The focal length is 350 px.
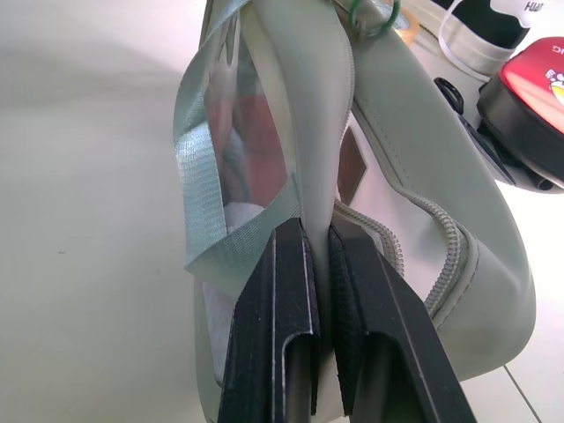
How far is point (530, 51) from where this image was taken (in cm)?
43.4

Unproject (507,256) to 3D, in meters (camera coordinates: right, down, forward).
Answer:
(0.064, 0.013, 0.098)

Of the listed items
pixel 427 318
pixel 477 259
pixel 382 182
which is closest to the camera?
pixel 427 318

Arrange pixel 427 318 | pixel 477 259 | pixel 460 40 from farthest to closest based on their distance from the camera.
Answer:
pixel 460 40, pixel 477 259, pixel 427 318

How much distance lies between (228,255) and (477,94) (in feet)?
1.616

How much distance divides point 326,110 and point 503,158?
15.19 inches

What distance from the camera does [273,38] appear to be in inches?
4.57

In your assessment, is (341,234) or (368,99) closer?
(341,234)

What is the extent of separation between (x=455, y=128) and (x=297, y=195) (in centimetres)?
6.7

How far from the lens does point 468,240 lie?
3.46 inches

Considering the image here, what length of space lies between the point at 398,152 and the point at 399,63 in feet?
0.116

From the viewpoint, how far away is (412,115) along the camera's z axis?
0.122 metres

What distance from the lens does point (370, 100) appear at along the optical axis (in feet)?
0.413

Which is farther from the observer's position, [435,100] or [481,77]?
[481,77]

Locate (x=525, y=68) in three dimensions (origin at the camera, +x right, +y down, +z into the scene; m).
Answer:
(0.290, -0.167, 0.406)

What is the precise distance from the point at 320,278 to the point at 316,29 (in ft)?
0.285

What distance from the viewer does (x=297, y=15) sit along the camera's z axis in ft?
0.389

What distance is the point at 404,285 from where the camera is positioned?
65 mm

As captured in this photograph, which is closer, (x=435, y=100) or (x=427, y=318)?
(x=427, y=318)

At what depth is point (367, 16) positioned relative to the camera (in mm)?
127

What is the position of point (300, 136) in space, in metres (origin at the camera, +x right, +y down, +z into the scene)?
(0.006, -0.020, 0.096)

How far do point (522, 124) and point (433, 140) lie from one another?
0.326 m

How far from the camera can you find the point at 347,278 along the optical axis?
66 mm
